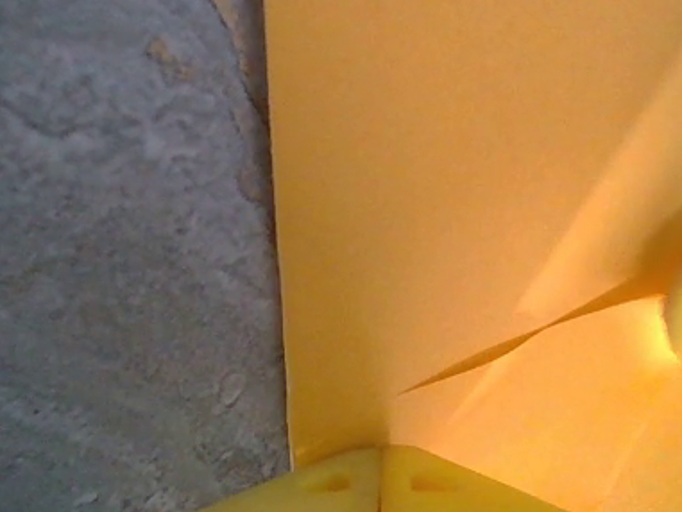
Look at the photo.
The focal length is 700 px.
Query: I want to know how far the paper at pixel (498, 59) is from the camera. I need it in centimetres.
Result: 7.4 centimetres
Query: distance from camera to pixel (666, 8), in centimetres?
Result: 8.4 centimetres
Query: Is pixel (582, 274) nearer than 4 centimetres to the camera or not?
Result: No
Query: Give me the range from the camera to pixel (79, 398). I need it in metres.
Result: 0.067 metres
